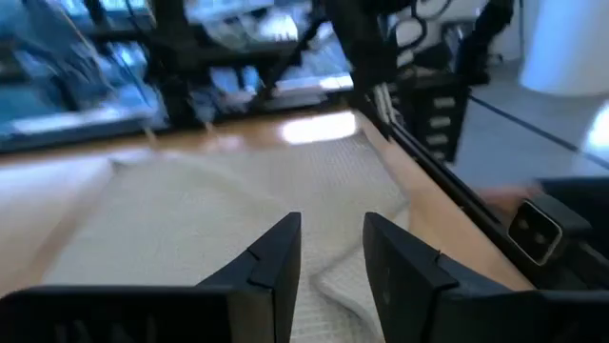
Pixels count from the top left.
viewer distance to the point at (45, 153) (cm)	55.9
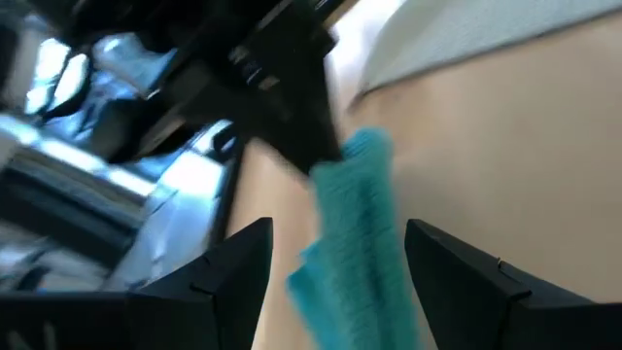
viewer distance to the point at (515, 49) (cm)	21.3
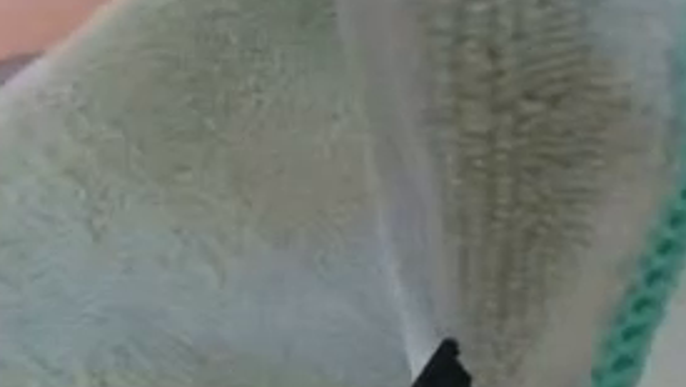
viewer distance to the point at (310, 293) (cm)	15.4
